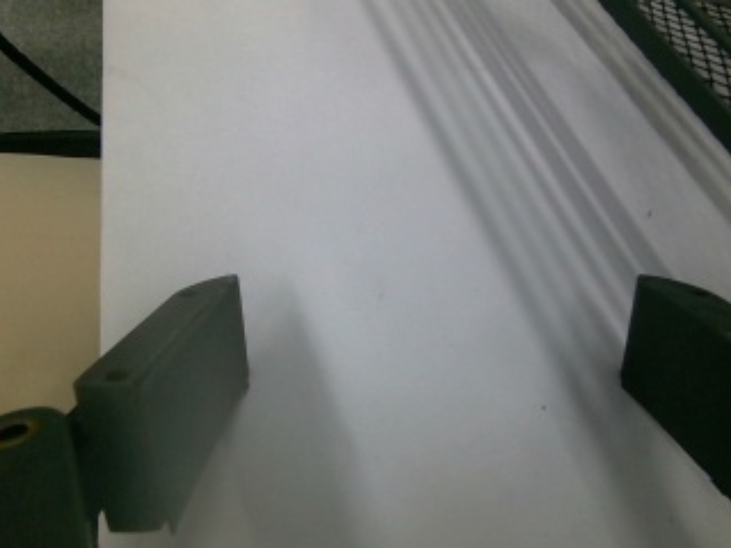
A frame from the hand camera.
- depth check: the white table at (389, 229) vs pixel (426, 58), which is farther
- pixel (426, 58)
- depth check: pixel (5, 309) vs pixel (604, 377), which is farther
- pixel (5, 309)
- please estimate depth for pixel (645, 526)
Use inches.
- 3 inches
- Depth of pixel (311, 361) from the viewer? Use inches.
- 4 inches
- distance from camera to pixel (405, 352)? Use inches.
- 4 inches
